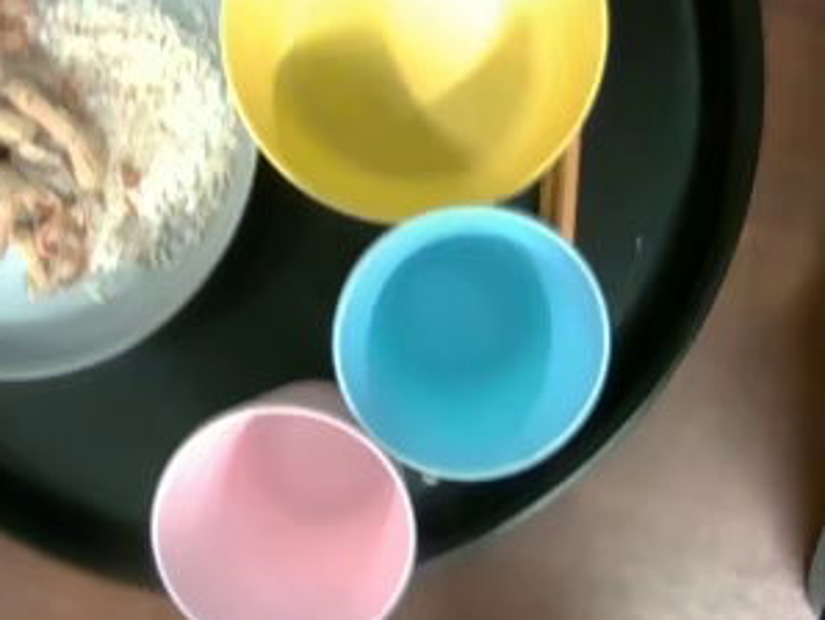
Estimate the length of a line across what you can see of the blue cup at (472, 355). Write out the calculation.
Physical size ≈ 7.7 cm
Opposite edges: (472, 208), (472, 480)
Size in pixels = 480 - 208 = 272 px
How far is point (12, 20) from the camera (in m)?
0.321
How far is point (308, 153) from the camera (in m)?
0.311
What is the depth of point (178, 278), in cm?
32.8
